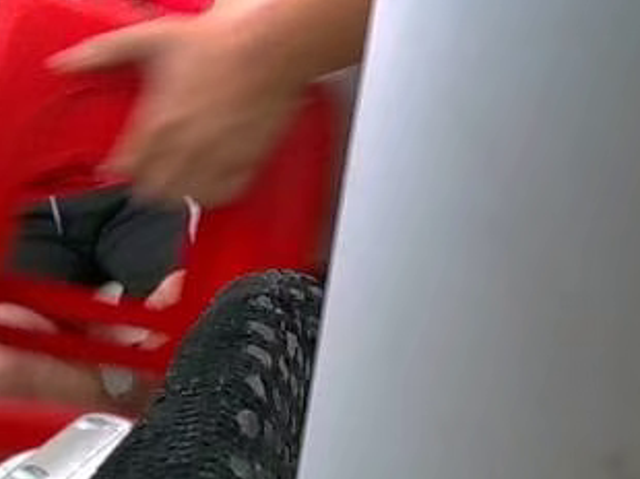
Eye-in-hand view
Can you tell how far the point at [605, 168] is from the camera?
45 mm
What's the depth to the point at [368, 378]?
55 mm
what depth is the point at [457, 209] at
49 mm
